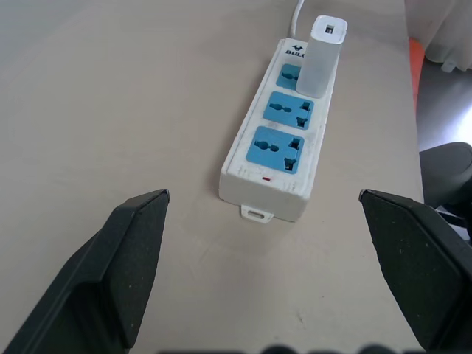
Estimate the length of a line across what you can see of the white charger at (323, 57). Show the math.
Actual size: about 2.3 cm
Opposite edges: (305, 52), (337, 61)
Size in the image = sqrt((337 - 305)^2 + (61 - 52)^2) = 33 px
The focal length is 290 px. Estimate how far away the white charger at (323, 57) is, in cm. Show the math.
Depth = focal length * actual size / size in the image = 290 * 2.3 / 33 = 20.2 cm
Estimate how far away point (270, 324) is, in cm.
16.7
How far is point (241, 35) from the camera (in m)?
0.344
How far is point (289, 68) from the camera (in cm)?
24.6
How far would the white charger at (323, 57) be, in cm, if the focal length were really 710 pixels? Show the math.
Depth = focal length * actual size / size in the image = 710 * 2.3 / 33 = 49.5 cm
